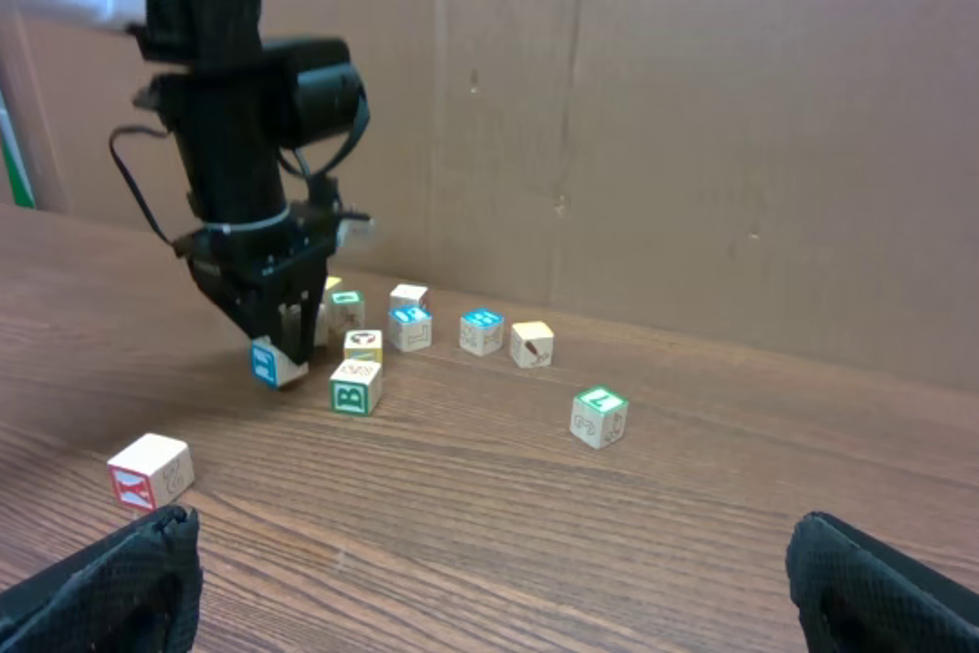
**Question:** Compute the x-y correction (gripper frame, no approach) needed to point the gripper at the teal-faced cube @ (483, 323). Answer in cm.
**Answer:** left: 2.5 centimetres; down: 14.9 centimetres

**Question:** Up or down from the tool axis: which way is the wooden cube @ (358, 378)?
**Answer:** down

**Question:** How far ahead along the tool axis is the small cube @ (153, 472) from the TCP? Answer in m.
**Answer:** 0.192 metres

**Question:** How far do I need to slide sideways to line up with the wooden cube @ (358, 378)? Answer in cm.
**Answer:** left: 11.3 centimetres

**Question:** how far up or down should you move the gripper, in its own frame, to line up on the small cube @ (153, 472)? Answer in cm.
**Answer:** down: 14.2 centimetres

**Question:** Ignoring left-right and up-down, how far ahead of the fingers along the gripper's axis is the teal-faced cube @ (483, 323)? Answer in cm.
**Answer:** 41.3 centimetres

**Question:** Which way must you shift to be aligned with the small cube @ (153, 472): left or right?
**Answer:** left

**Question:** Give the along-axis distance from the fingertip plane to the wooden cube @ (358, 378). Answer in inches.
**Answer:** 12.1 inches

